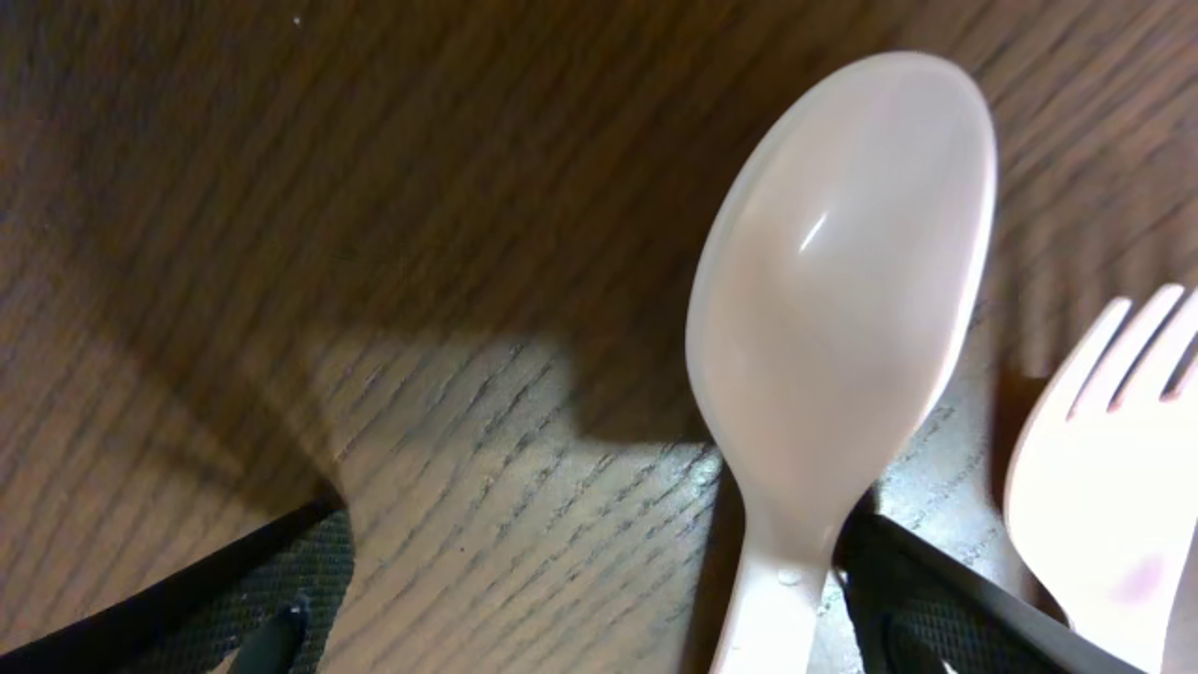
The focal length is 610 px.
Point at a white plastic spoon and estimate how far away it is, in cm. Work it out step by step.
Location: (837, 278)
Edge pixels: (688, 325), (936, 396)
Apparent size = sqrt((936 - 688)**2 + (396 - 325)**2) = 258 px
Actual size ~ 3.3 cm
Distance = focal length * actual size / apparent size = 610 * 3.3 / 258 = 7.8 cm
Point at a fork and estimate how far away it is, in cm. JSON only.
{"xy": [1099, 512], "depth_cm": 8.4}
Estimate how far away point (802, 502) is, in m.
0.085
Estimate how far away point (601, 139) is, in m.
0.070
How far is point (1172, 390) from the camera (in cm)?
7.8
